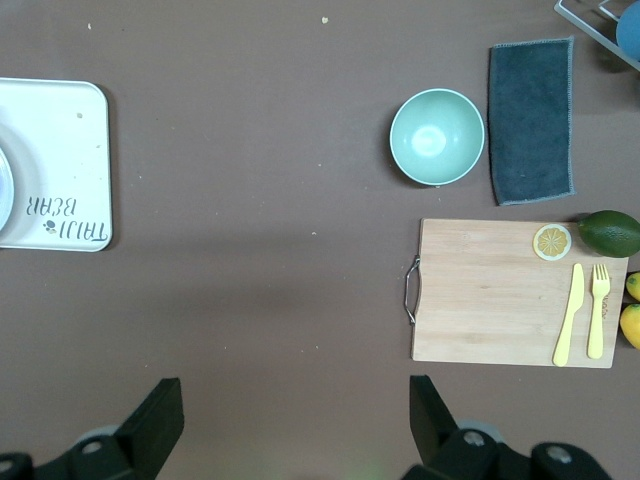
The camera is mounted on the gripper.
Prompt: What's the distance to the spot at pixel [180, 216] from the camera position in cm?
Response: 62.0

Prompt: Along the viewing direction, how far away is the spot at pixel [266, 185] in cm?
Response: 60.9

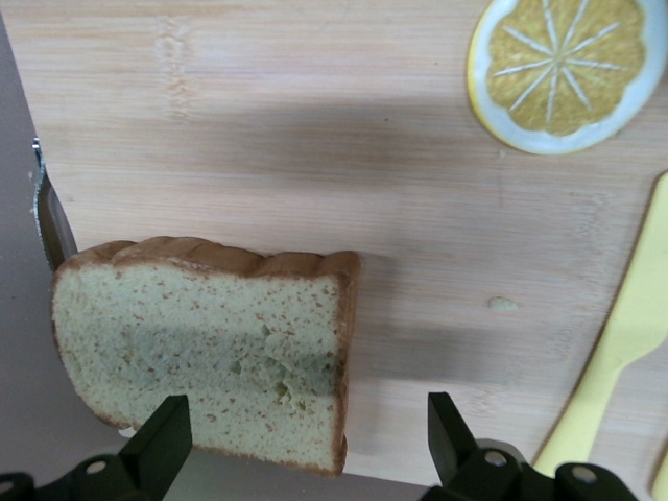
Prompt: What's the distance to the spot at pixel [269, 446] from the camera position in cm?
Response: 20.1

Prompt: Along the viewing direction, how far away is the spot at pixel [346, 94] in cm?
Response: 14.5

